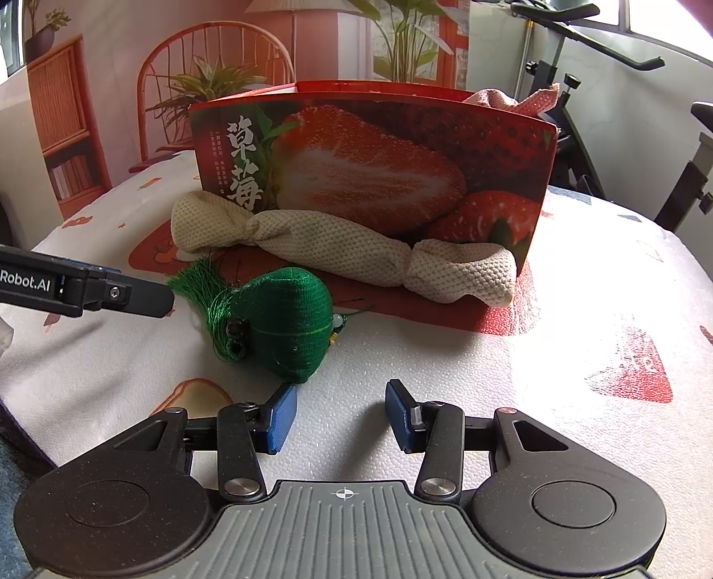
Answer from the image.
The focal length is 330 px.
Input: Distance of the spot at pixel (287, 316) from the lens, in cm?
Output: It's about 13.9 centimeters away.
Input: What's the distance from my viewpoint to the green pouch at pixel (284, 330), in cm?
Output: I'd estimate 14.1 centimeters.
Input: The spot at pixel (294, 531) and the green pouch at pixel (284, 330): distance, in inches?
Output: Around 3.9 inches.
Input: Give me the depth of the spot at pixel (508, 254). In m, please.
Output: Depth: 0.202 meters.
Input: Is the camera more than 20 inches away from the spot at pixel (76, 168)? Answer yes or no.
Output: Yes.
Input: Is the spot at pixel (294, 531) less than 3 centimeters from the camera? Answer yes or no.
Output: No.
